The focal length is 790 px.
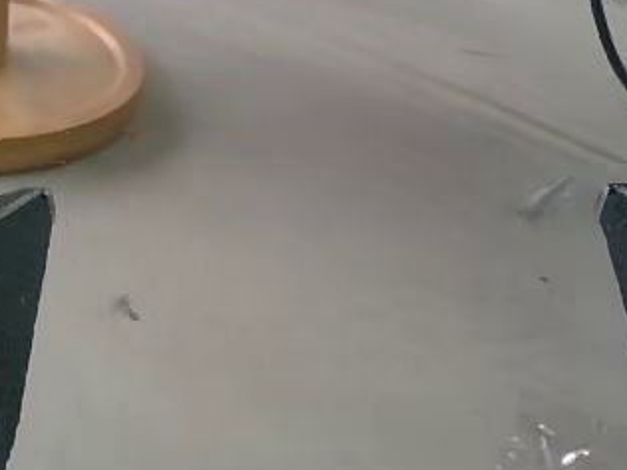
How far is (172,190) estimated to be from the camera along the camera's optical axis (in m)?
0.266

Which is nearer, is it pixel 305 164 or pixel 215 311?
pixel 215 311

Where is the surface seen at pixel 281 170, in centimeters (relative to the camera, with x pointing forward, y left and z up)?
(29.3, 1.2, 2.4)

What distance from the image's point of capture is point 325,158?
308mm

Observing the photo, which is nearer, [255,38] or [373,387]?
[373,387]

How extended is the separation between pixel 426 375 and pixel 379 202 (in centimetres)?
8.2

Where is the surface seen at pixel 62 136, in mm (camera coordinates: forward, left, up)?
(259, 85, 33)

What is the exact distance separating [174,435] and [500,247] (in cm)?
14.8

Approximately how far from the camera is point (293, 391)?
0.212 meters

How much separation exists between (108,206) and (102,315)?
5.0cm

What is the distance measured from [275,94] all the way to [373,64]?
72mm

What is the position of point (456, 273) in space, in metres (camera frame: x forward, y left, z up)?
(0.271, -0.048, -0.013)

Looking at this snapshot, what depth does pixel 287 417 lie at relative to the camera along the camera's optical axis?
205 millimetres

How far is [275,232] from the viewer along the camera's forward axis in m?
0.263

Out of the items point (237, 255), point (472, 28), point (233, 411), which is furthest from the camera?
point (472, 28)

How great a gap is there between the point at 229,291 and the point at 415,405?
0.061 metres

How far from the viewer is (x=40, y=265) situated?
0.094m

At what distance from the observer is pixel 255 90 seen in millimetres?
339

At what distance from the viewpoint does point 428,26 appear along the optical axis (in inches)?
17.70

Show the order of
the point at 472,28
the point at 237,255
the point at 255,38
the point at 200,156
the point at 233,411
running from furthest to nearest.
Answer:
the point at 472,28, the point at 255,38, the point at 200,156, the point at 237,255, the point at 233,411

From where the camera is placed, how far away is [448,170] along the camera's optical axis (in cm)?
32.5

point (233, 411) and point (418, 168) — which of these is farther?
point (418, 168)

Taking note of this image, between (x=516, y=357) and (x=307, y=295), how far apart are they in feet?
0.216
